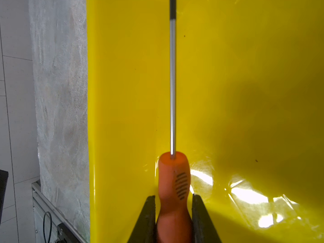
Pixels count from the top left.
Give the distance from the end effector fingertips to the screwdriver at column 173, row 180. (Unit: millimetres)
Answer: About 28 millimetres.
